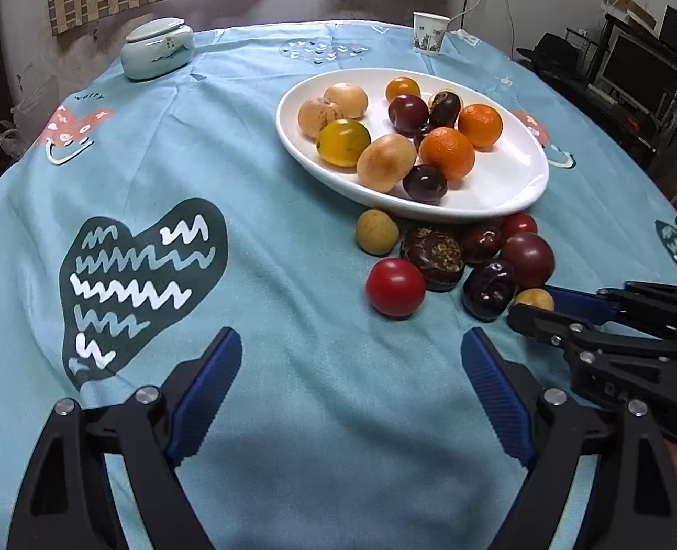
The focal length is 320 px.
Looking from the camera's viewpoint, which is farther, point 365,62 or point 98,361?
point 365,62

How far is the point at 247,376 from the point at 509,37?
157.5 cm

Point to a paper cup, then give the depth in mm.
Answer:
(430, 32), 458 mm

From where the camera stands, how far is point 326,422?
0.14 m

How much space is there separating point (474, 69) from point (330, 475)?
2.026 feet

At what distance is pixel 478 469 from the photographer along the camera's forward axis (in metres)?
0.13

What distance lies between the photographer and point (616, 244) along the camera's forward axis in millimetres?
226

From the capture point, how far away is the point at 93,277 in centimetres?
18.1

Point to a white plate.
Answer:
[508, 204]

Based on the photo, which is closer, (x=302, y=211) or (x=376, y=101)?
(x=302, y=211)

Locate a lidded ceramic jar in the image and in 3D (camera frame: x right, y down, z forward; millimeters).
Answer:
(158,48), at (-289, -342, 350)

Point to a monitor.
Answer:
(644,73)

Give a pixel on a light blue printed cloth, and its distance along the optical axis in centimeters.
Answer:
(246, 204), 22.7 centimeters

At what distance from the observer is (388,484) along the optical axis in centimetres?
12.6

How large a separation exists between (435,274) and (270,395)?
0.11m

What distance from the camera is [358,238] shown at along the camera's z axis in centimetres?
20.2

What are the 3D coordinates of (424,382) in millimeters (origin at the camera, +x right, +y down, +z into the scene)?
(44, 57, 158)

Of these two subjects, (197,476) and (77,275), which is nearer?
(197,476)

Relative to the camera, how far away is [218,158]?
25.9cm

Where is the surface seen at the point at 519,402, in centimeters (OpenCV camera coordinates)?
(4.8, 3.6, 7.3)

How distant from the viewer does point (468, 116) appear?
26.6 cm

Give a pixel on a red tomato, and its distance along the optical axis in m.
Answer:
(395, 288), 0.167 m

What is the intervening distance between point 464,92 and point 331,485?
1.305ft
